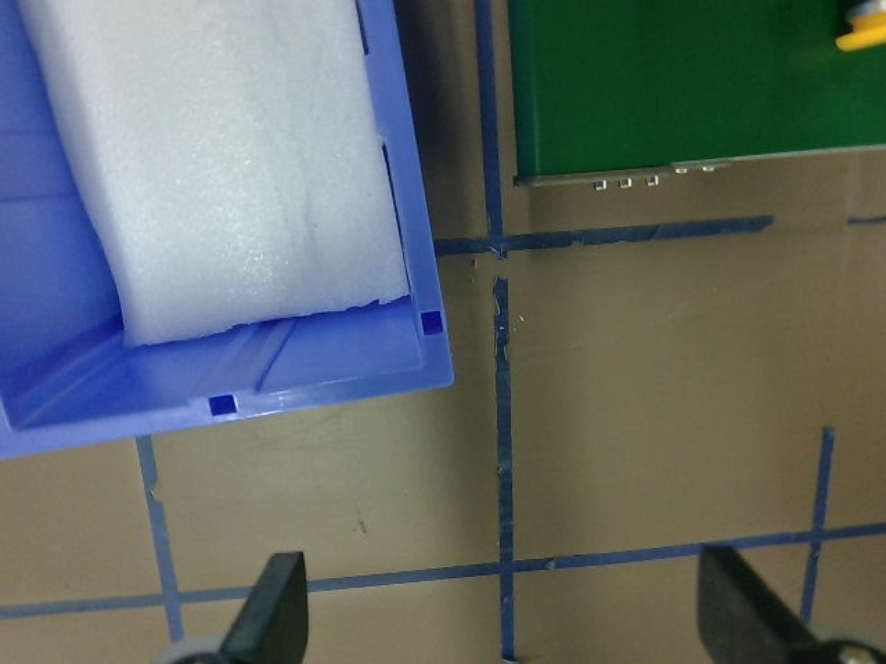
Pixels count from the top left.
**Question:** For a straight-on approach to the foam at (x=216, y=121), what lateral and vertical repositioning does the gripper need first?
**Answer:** left 13.7 centimetres and up 15.3 centimetres

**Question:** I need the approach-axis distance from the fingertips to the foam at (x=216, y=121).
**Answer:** 20.4 centimetres

